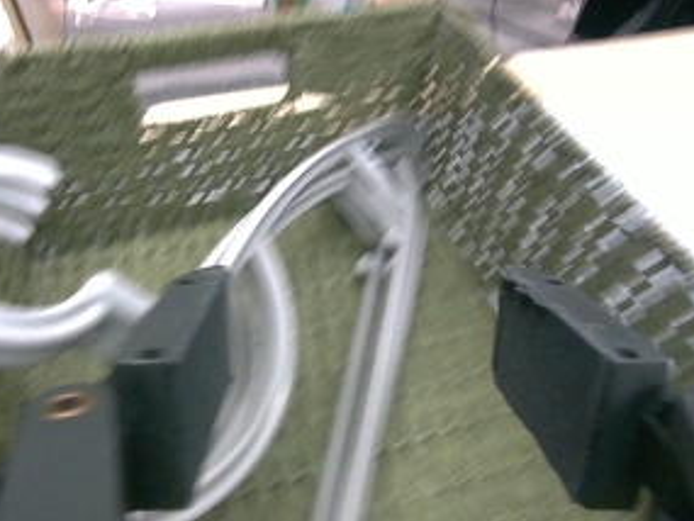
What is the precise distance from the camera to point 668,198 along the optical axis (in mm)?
391

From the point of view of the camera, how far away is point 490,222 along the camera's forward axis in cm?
28.4

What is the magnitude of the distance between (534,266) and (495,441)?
0.279ft

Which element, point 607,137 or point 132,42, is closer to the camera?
point 132,42

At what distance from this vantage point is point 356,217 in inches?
12.35

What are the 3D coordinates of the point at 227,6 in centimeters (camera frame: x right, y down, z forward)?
(-45.2, -96.2, 198.2)

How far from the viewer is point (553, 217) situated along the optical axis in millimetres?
236

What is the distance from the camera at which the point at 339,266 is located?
1.029ft

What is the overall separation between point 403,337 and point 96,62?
8.06 inches

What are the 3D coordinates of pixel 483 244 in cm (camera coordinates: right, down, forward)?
(7.5, -0.9, 29.5)

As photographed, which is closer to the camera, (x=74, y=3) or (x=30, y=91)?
(x=30, y=91)

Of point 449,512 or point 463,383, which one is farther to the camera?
point 463,383

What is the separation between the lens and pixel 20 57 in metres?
0.23

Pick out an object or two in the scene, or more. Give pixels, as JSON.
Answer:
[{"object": "grey hangers", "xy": [398, 307]}]

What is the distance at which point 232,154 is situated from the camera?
12.35 inches

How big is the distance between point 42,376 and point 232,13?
197.4cm

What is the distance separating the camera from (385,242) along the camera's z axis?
304mm

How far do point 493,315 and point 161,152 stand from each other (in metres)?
0.21
